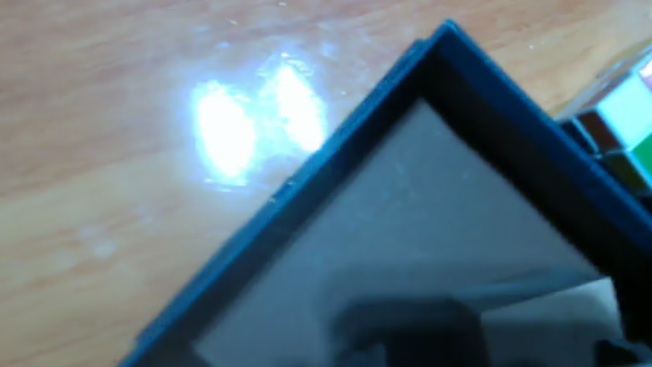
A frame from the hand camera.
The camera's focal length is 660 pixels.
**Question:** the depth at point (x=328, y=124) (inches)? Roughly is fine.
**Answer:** 11

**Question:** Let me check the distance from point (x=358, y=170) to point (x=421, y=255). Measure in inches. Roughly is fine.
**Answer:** 2

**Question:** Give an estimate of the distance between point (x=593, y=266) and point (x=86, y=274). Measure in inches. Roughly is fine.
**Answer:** 8

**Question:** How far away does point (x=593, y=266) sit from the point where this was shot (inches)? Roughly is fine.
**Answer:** 11

